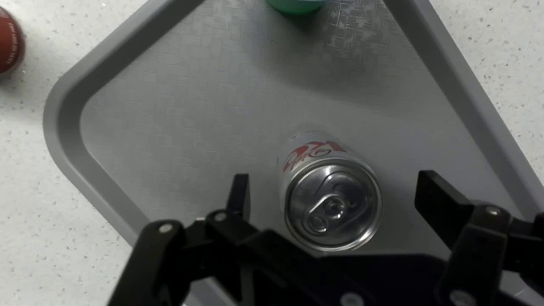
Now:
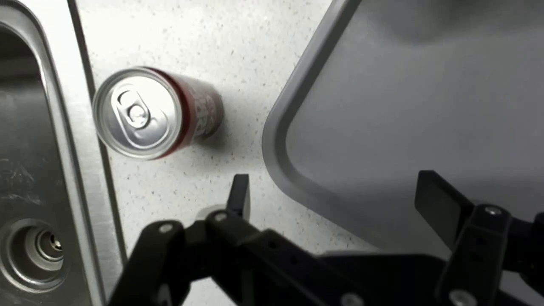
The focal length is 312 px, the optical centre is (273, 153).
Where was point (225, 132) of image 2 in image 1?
[19, 76]
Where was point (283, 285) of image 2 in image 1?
on the gripper
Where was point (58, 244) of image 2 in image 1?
out of view
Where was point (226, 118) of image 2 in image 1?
[25, 62]
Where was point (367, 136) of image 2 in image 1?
[169, 140]
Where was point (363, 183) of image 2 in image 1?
[150, 184]
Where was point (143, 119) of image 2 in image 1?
out of view
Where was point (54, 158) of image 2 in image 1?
out of view
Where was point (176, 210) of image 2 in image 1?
out of view
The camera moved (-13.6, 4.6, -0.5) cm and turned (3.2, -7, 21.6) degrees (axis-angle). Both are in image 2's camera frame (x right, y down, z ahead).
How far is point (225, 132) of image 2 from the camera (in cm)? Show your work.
Same point in image 1: (19, 76)
Lens distortion: small
Corrected for the turn = (19, 76) rotated by (-3.2, 7, -21.6) degrees = (71, 183)
Shift in x = 71 - 225 = -154 px
Pixels from centre = 71 - 273 = -202 px
Depth = (focal length * move right - pixels from centre * move ahead) / shift = (312 * (-13.6) - (-202) * (-0.5)) / (-154) = (-4243.2 - 101) / (-154) = -4344.2 / (-154) = 28.2 cm
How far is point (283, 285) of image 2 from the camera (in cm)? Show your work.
Same point in image 1: it moves with the camera, so can't triangulate
Depth ~ 8.1 cm
